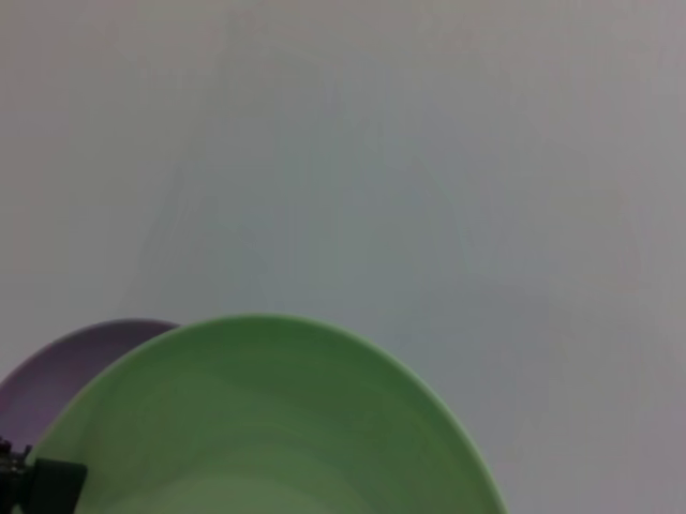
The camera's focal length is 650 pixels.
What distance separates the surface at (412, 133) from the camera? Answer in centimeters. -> 61.9 cm
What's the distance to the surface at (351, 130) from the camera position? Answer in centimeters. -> 63.3 cm
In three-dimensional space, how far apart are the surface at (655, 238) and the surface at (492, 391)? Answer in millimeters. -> 189 mm
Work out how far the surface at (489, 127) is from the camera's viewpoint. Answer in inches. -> 23.8 in
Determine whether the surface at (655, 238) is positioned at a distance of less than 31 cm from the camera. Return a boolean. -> false
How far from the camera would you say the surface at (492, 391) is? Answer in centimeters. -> 54.8 cm
